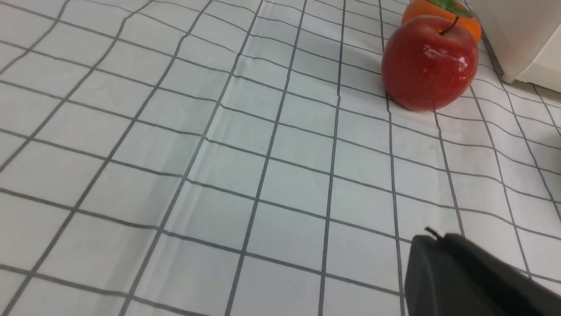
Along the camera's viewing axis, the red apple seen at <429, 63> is 320 mm out.
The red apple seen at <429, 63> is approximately 77 mm in width.
